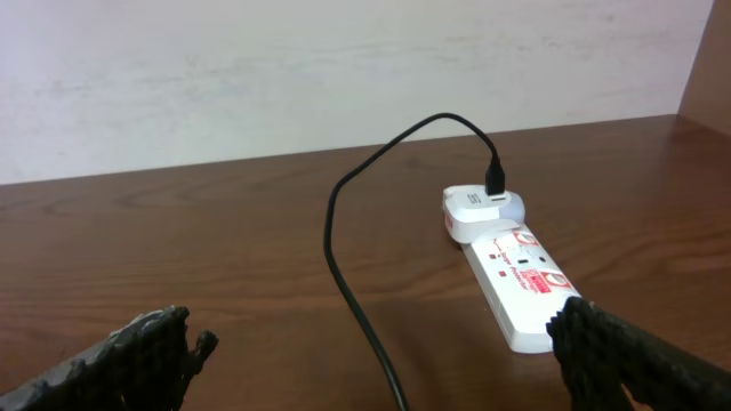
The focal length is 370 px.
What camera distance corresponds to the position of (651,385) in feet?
0.211

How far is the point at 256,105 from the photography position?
58.2 centimetres

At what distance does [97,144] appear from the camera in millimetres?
592

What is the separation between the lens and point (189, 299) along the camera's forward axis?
1.147ft

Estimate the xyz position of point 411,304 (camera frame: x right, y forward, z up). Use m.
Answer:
(0.043, 0.319, -0.086)

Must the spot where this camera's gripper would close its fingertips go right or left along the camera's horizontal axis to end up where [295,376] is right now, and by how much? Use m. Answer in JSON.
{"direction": "left", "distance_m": 0.049}

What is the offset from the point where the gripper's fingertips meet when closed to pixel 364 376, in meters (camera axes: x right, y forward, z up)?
(0.002, 0.170, -0.089)

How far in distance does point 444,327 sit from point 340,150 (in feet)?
1.274

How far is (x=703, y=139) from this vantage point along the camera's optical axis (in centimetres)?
53.7

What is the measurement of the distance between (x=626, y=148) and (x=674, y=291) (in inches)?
11.74

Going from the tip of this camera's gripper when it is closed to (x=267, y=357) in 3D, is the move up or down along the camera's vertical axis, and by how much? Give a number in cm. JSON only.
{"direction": "down", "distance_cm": 8.5}

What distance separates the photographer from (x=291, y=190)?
516mm

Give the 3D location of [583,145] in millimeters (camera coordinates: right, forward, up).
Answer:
(332, 552, 88)

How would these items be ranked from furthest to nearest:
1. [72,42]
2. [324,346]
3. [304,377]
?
[72,42], [324,346], [304,377]

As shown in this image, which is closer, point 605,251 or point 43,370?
point 43,370

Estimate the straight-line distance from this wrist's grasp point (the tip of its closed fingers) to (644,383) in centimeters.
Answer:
5.9

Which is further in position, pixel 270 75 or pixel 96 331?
pixel 270 75

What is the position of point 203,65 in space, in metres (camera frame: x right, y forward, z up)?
(-0.234, 0.545, 0.205)

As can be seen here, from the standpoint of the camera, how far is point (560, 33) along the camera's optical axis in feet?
1.828

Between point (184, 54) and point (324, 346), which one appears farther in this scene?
point (184, 54)

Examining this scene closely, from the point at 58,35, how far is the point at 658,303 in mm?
765

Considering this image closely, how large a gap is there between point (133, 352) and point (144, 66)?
58.5cm

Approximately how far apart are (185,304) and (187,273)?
1.87 inches

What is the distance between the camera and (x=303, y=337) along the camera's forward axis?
0.985ft

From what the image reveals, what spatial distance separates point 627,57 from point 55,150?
0.928m

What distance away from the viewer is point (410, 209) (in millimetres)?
444

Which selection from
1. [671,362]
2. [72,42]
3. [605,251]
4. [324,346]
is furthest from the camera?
[72,42]
